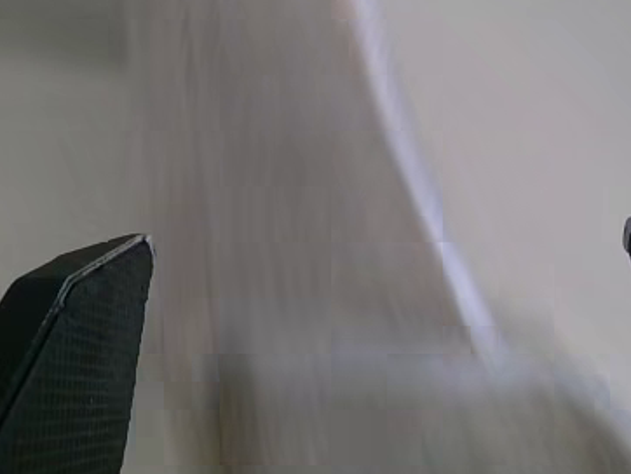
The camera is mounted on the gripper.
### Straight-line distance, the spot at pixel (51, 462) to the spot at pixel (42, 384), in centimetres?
Approx. 0.8 centimeters.

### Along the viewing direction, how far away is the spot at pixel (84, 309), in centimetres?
Approx. 7.8 centimeters.

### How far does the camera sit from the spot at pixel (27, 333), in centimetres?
Approx. 6.9 centimeters.

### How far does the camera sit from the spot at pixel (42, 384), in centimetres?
Approx. 6.7 centimeters.

